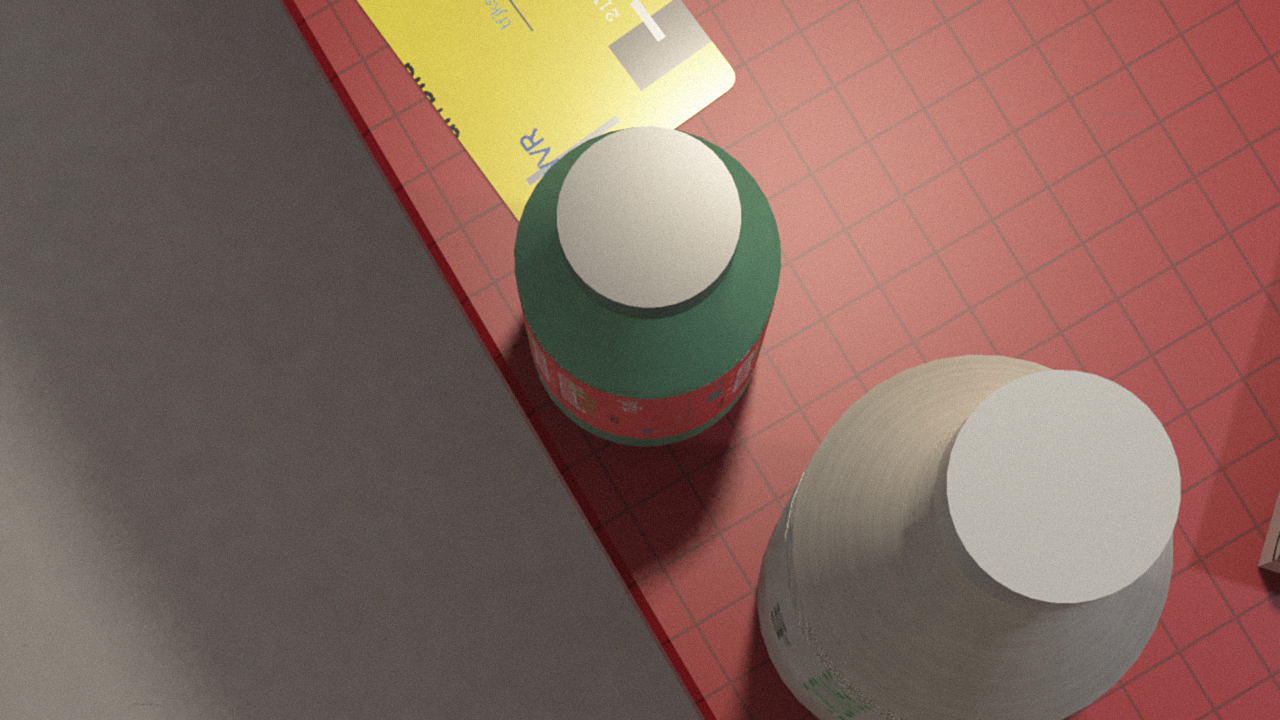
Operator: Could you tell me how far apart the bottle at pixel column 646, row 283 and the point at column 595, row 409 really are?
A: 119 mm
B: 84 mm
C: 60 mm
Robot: B
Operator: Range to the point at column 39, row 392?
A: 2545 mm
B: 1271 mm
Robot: B
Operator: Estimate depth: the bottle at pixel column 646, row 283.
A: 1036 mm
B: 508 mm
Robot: B
